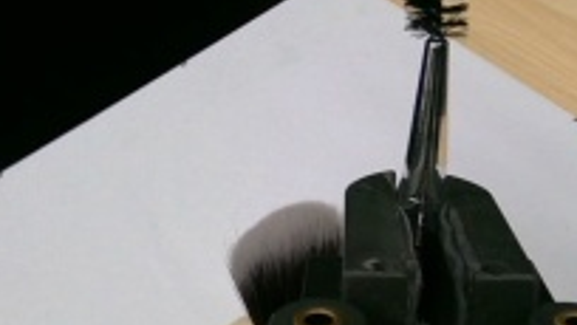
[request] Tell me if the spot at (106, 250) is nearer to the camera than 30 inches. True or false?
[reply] True.
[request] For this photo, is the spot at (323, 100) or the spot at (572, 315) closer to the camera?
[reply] The spot at (572, 315).
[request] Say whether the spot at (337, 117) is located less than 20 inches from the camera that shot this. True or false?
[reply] True.
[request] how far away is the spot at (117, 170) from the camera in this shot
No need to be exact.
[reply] 14 inches.
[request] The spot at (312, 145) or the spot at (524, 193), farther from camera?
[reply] The spot at (312, 145).
